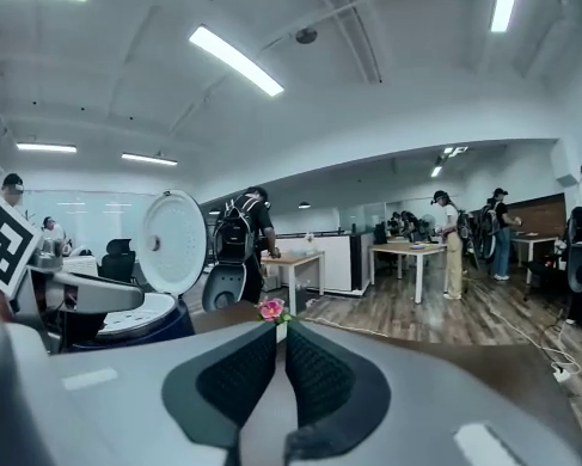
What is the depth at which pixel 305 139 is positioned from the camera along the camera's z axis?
3.00 m

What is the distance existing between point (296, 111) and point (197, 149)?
10.220 ft

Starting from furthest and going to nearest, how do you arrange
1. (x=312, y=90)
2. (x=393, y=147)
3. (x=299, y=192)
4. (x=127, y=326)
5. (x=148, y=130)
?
(x=299, y=192), (x=148, y=130), (x=312, y=90), (x=393, y=147), (x=127, y=326)

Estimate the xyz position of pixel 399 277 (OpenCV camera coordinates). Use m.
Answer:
(2.176, 0.894, 3.278)

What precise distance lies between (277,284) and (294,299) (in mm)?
1213

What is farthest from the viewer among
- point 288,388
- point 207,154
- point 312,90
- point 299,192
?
point 299,192

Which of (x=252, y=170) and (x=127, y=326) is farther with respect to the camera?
(x=252, y=170)

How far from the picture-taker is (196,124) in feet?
11.23

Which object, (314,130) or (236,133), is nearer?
(314,130)

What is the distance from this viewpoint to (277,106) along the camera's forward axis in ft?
10.27

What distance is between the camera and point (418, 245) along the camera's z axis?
2462 millimetres

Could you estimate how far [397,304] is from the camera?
2193 mm

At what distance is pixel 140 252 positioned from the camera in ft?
1.36

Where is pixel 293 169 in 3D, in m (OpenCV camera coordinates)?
(0.048, -1.167, 3.190)

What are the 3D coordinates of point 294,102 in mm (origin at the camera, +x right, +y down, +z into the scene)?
(86, -2464, 2968)

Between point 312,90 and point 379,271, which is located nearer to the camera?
point 312,90

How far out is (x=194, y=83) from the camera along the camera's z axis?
2289 mm

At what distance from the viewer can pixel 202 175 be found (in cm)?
476.1

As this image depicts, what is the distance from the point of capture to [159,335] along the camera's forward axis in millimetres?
221

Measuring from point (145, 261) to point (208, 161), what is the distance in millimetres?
4986

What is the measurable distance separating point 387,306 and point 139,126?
5.82 metres

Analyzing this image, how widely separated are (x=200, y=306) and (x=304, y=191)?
440.0 cm

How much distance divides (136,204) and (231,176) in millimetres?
2658
